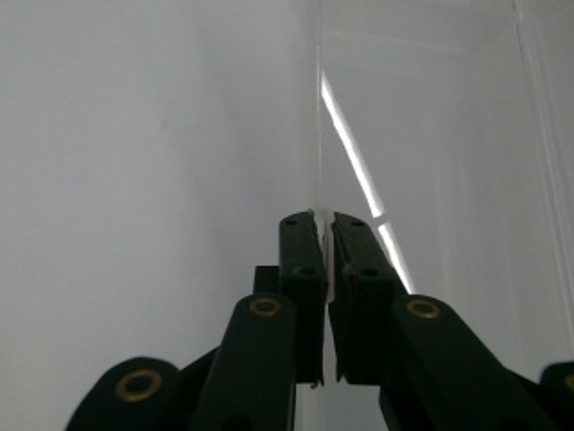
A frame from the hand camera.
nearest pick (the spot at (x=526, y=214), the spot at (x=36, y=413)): spot at (x=36, y=413)
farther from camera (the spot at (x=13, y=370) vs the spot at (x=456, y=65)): spot at (x=456, y=65)
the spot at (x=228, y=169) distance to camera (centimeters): 16.9
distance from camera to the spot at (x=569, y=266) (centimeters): 19.1
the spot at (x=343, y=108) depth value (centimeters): 19.0
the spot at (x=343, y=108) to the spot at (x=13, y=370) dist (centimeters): 17.1
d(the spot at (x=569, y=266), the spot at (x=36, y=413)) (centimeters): 23.4
